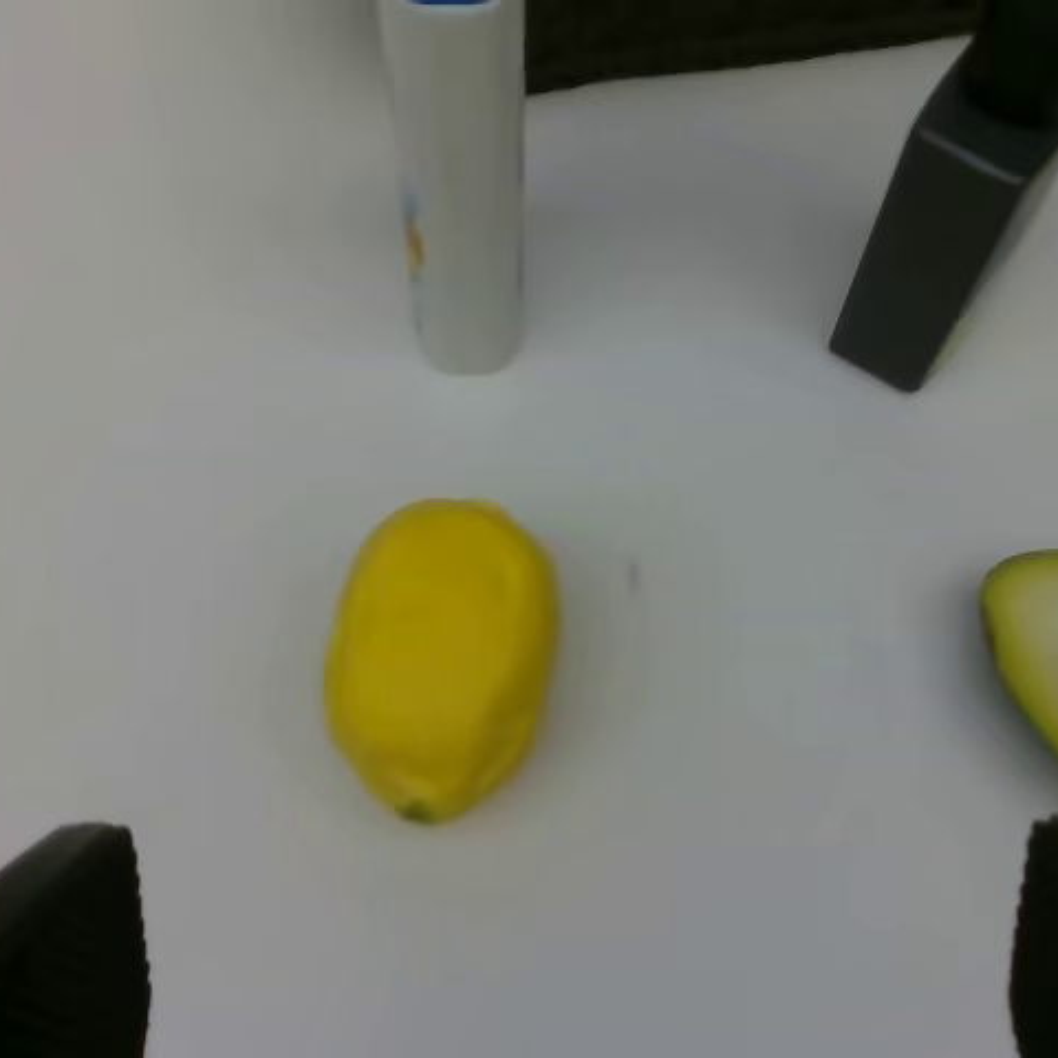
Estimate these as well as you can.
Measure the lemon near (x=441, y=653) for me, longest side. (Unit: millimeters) 81 millimeters
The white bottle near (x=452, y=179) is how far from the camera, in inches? 13.3 inches
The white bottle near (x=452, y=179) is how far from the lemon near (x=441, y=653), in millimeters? 119 millimeters
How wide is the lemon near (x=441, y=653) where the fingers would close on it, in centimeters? 5.5 centimeters
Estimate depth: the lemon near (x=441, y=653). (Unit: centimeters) 32.1 centimeters
